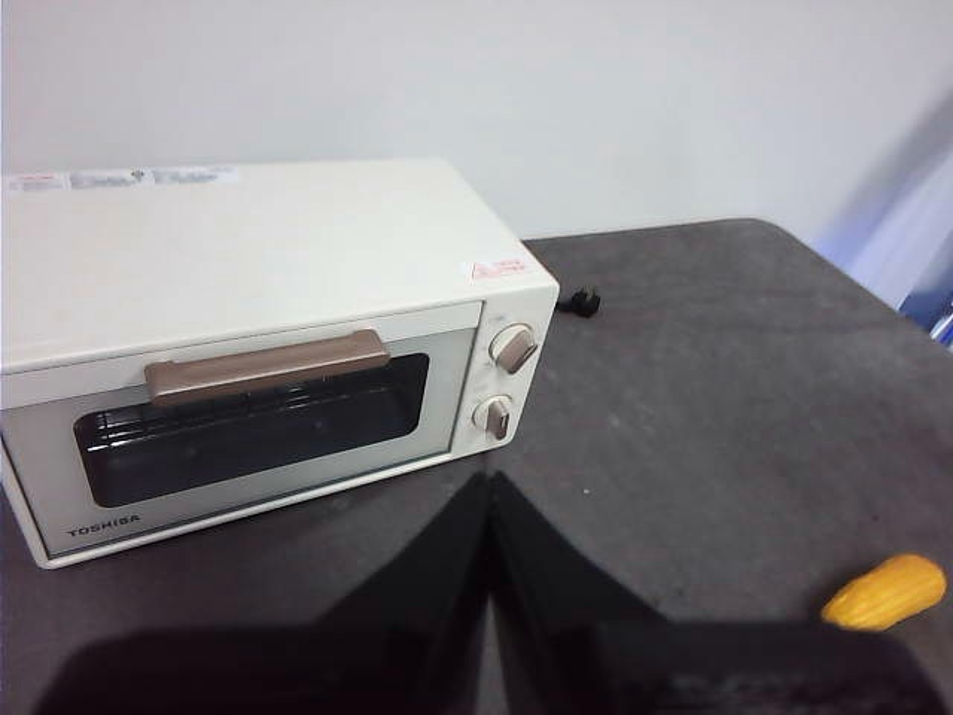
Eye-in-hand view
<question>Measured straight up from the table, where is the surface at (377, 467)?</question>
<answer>About 3.7 cm</answer>
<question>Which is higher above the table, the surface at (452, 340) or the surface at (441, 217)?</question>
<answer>The surface at (441, 217)</answer>
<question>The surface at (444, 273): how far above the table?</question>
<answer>About 20.4 cm</answer>
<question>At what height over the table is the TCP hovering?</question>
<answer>About 36.5 cm</answer>
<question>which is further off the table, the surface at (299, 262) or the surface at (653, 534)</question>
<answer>The surface at (299, 262)</answer>
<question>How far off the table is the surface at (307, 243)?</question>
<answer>About 20.3 cm</answer>
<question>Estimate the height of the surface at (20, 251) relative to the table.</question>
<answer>About 20.3 cm</answer>
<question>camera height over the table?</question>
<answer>About 46.5 cm</answer>
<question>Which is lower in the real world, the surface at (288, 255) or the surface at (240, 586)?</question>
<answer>The surface at (240, 586)</answer>
